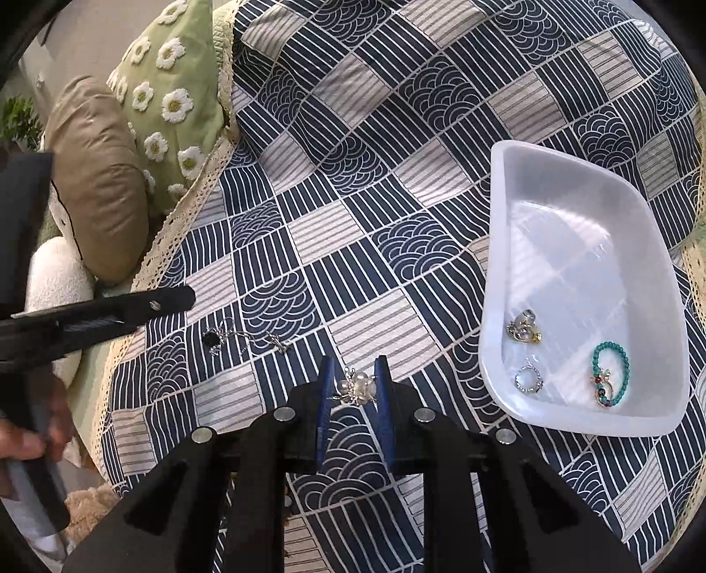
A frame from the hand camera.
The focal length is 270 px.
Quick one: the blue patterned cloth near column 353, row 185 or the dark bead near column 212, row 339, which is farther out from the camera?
blue patterned cloth
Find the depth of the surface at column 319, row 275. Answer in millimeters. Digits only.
265
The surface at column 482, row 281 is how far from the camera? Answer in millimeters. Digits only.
225
